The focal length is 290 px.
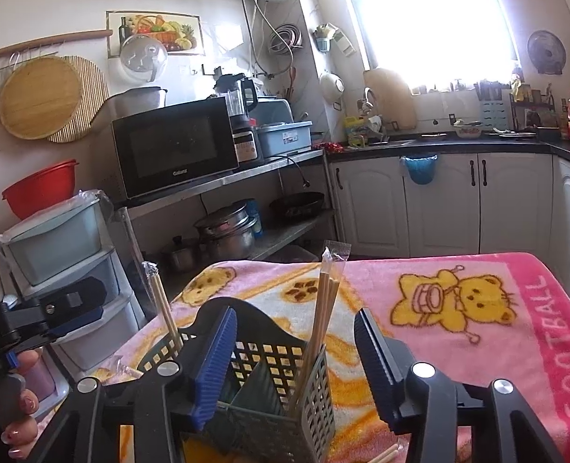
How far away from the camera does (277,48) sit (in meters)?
1.626

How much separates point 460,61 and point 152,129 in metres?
1.907

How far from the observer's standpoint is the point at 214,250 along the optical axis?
3.642ft

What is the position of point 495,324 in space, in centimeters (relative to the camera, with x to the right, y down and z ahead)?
(29.9, 13.0, 30.8)

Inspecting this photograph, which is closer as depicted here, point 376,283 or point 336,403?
point 336,403

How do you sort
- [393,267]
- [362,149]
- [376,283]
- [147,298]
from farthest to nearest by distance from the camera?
[362,149], [147,298], [393,267], [376,283]

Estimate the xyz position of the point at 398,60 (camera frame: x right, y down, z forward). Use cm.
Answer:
(80.7, -125.5, 167.7)

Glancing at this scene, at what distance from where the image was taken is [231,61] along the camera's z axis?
1492 mm

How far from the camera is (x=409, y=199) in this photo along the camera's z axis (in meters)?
1.395

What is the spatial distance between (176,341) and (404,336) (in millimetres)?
296

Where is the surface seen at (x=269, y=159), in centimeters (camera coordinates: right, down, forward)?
(-7.7, -34.7, 133.6)

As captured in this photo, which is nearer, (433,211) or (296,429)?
(296,429)

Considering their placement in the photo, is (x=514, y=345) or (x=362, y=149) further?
(x=362, y=149)

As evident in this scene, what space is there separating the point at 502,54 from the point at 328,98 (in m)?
1.315

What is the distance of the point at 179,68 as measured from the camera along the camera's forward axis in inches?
48.56

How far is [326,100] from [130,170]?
1.438 m

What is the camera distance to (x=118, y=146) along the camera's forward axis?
0.735 meters

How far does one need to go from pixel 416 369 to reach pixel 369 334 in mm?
24

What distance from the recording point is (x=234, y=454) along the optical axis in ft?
0.758

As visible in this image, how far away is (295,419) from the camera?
0.543ft

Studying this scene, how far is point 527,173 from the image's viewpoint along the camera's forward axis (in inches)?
37.49

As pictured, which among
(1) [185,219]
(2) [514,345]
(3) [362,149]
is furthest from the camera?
(3) [362,149]

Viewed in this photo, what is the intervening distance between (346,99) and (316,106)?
29.4cm
